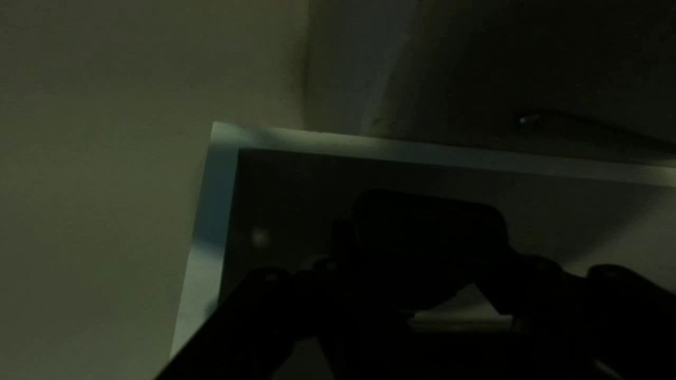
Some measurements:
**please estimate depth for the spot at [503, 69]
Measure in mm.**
151 millimetres.

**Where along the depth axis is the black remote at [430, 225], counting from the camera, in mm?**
131 millimetres.

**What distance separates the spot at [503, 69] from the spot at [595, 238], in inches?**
7.7 inches.

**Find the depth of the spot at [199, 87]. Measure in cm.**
64.6 centimetres.

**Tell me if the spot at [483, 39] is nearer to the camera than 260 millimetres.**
Yes.

